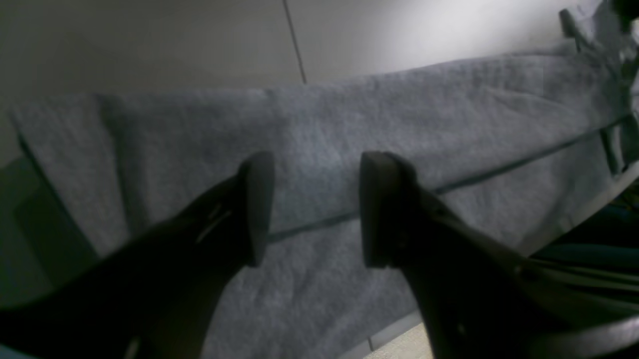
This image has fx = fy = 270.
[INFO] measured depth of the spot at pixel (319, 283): 0.159 meters
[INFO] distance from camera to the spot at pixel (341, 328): 0.164 meters
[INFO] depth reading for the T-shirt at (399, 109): 0.174 meters
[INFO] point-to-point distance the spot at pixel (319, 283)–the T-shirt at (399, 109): 0.119 meters
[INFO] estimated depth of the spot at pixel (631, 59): 0.306 meters
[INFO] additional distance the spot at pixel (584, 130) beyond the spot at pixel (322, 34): 0.096 meters
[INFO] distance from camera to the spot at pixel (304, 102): 0.148 meters
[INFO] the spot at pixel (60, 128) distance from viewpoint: 0.103 meters
